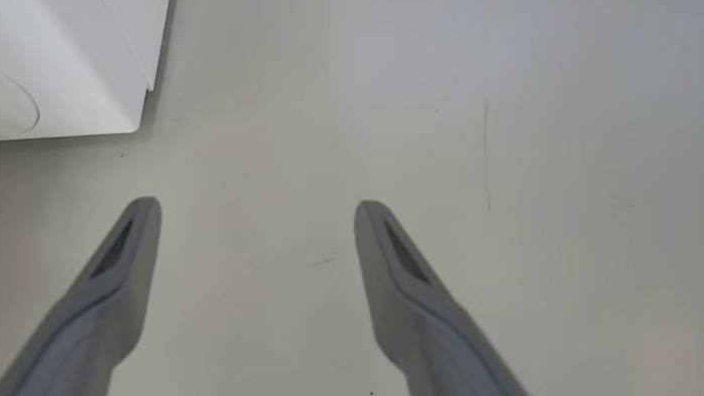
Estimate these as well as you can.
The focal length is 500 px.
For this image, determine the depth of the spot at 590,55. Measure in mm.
358 mm
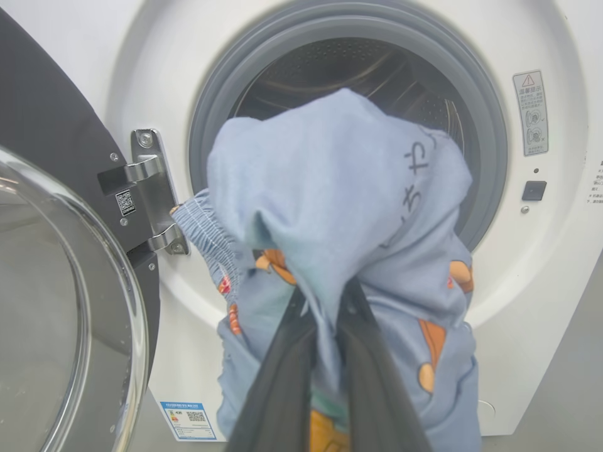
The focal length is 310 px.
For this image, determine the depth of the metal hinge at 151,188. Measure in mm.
329 mm
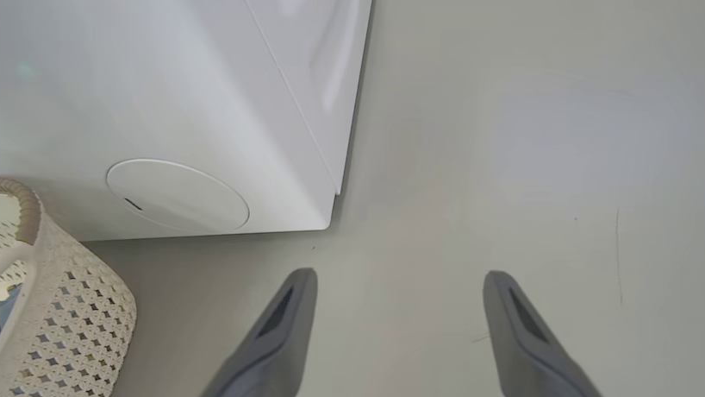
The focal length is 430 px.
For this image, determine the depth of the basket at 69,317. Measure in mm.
315 mm
